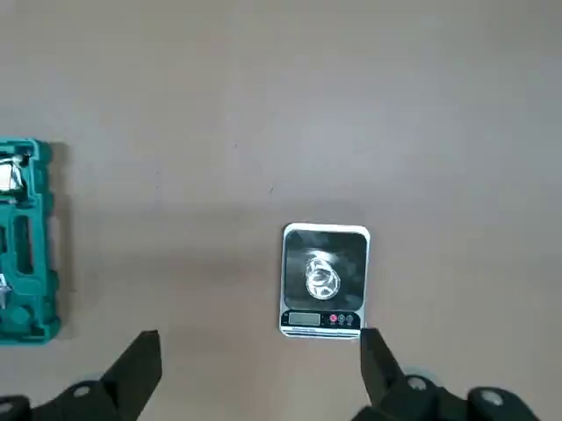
To line the gripper up with the scale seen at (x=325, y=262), it needs to move 8.0 cm right.
The remaining forward travel before the fingers are even with the scale is 41.4 cm.
